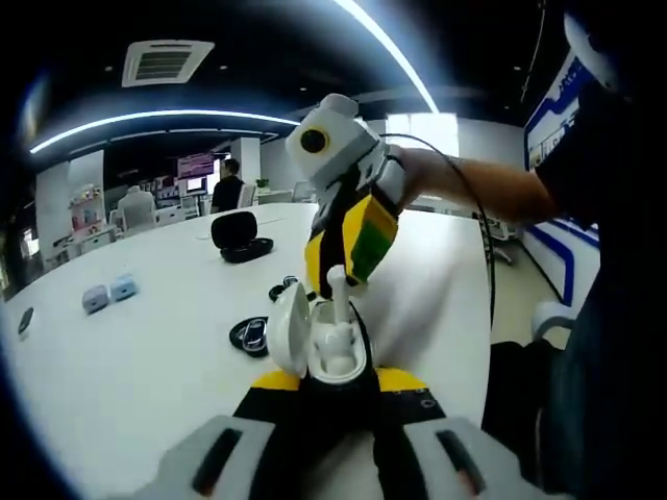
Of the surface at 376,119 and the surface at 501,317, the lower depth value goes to the surface at 501,317.
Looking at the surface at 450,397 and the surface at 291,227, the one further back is the surface at 291,227.
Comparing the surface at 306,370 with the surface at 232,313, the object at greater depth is the surface at 232,313.
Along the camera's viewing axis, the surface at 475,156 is 340.1 cm out.
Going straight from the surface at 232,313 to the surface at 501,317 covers 167.0 cm.
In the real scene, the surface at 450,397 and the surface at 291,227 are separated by 50.2 cm, point to point.
